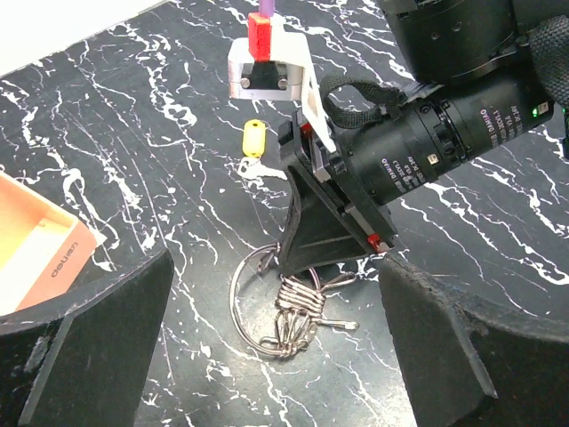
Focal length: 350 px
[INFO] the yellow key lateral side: left
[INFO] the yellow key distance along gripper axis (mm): 225
